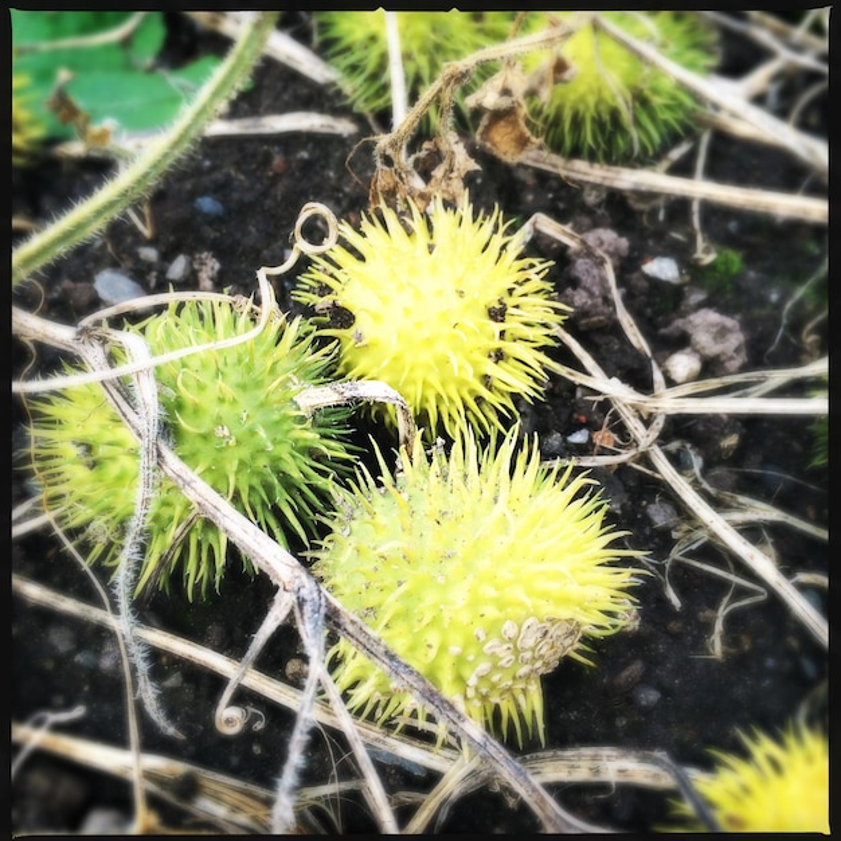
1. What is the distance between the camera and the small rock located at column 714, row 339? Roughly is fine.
The small rock located at column 714, row 339 sits about 30 centimetres away.
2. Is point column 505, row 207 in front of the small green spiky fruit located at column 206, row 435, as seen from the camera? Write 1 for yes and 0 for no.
0
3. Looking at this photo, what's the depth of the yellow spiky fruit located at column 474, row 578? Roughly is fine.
About 24 centimetres.
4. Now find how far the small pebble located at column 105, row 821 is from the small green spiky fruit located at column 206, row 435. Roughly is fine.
8 centimetres or so.
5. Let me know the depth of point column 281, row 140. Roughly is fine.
32 centimetres.
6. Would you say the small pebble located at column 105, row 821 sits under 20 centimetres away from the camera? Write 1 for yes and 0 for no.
0
